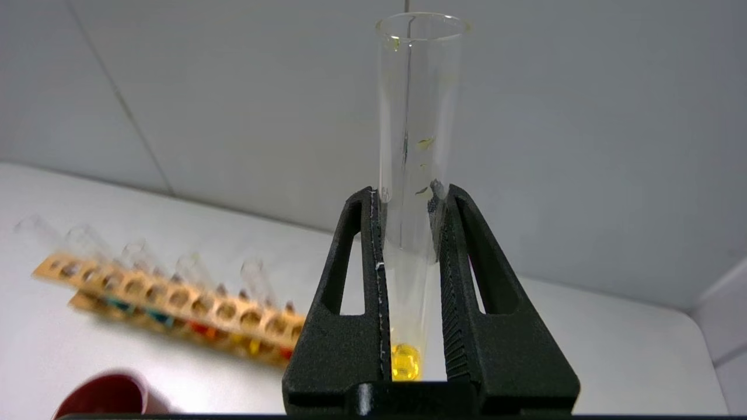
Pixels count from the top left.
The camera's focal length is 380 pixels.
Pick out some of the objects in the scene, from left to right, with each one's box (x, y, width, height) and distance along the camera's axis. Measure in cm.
wooden test tube rack: [33, 254, 272, 112], 39.9 cm
red cup: [53, 371, 115, 49], 37.1 cm

